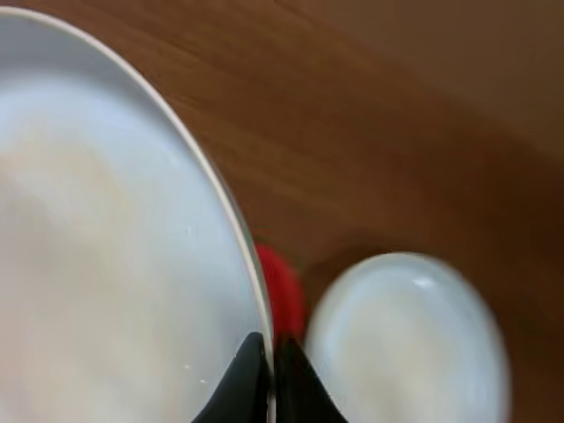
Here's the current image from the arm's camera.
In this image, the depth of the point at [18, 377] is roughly 11.9 centimeters.
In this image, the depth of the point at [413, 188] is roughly 36.3 centimeters.
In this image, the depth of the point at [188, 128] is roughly 28.9 centimeters.
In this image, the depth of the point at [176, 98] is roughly 29.1 centimeters.
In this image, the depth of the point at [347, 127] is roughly 34.9 centimeters.
